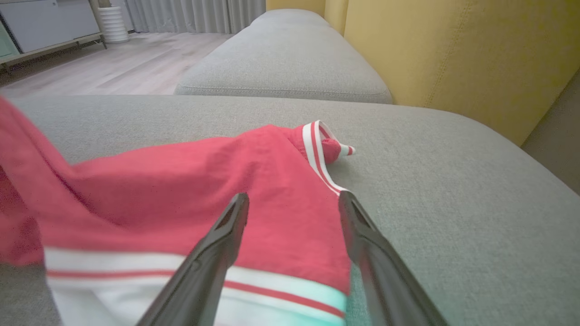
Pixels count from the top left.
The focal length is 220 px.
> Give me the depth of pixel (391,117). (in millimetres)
The camera is 327 millimetres from pixel (391,117).
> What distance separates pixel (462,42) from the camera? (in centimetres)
Pixel (462,42) sits about 40.6 centimetres away.
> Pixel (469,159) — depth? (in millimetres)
About 252 millimetres from the camera.
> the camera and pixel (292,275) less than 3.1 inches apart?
no
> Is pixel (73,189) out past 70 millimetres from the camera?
yes
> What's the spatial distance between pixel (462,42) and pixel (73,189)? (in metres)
approx 0.602 metres
